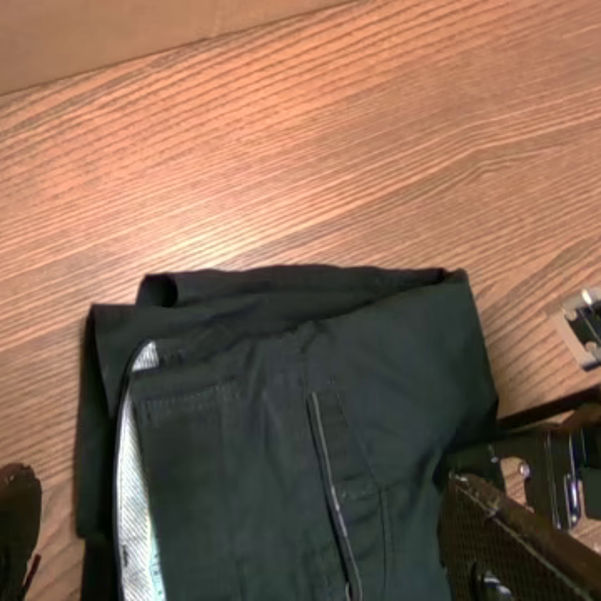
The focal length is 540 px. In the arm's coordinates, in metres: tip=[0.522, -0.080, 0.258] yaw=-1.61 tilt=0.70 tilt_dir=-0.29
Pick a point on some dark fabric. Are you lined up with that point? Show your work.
Dark fabric: pixel (306, 401)
Spot straight below the gripper: (156, 443)
Gap right in the image ~ 0.095 m
Gap up in the image ~ 0.027 m
Image right, in the arm's axes = (cos(yaw), sin(yaw)) = (cos(-1.61), sin(-1.61)) = (-0.039, -0.999)
Image up, in the arm's axes = (-sin(yaw), cos(yaw)) = (0.999, -0.039)
Move = gap right * image right + gap up * image up = 0.095 * (-0.039, -0.999) + 0.027 * (0.999, -0.039) = (0.023, -0.096) m
Target = tip + move = (0.522, -0.080) + (0.023, -0.096) = (0.545, -0.176) m
Length of the move = sqrt(0.023**2 + (-0.096)**2) = 0.099 m
Lined up (within 0.02 m)? 0.099 >= 0.02, so no
